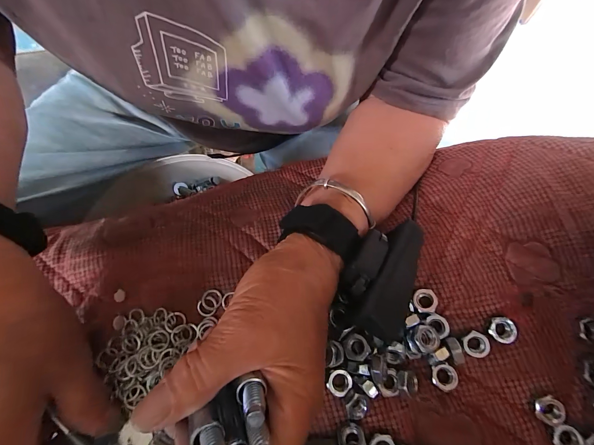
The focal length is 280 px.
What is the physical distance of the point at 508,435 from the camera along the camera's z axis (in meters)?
0.176

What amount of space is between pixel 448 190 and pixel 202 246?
0.665ft

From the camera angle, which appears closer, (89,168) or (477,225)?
(477,225)

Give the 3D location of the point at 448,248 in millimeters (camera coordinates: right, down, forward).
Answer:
(113, 19, 210)

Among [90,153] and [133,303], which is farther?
[90,153]

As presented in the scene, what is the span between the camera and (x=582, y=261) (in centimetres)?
20.2

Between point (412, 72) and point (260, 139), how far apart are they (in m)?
0.201

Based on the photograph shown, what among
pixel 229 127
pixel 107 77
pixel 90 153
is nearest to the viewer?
pixel 107 77

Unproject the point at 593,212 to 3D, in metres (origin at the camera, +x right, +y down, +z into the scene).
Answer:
(0.212, -0.007, 0.201)

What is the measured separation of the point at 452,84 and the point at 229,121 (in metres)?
0.192

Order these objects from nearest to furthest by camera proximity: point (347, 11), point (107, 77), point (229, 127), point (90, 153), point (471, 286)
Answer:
point (347, 11) → point (471, 286) → point (107, 77) → point (229, 127) → point (90, 153)

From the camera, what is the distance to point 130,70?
0.209 metres

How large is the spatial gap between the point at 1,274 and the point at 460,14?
0.299m

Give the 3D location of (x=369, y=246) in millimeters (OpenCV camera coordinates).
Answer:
(43, 14, 168)

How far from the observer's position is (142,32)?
182 mm

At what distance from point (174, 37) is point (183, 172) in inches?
11.06

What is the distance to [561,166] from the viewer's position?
8.47 inches

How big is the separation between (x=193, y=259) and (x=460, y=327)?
19.7 cm

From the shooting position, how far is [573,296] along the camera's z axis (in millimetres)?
193

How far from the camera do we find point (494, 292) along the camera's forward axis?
193mm

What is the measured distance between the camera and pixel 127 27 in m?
0.178

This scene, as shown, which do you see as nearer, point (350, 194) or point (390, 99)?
point (350, 194)

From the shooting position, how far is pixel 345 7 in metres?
0.171
